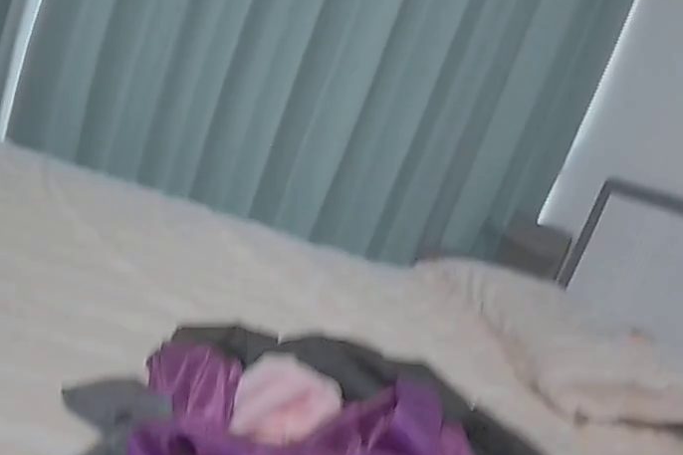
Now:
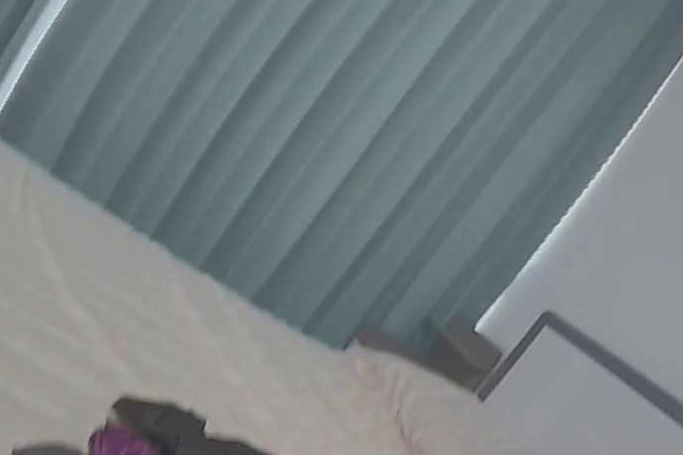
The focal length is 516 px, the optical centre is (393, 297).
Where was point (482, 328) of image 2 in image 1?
[545, 218]
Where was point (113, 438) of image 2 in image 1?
[173, 353]
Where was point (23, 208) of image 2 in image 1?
[45, 191]
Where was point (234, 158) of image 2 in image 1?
[249, 106]
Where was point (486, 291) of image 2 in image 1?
[540, 179]
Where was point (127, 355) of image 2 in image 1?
[180, 292]
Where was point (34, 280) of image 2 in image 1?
[67, 244]
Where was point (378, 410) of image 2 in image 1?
[460, 311]
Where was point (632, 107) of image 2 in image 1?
out of view
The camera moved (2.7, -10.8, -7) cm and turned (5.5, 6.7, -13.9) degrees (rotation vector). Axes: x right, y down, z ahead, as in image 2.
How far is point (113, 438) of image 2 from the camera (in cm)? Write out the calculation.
Match in image 1: (173, 353)
Lens distortion: too large to triangulate
Estimated depth ≈ 47.1 cm
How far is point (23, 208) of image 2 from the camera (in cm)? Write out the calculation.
Match in image 1: (45, 191)
Lens distortion: too large to triangulate
Estimated depth ≈ 84.4 cm
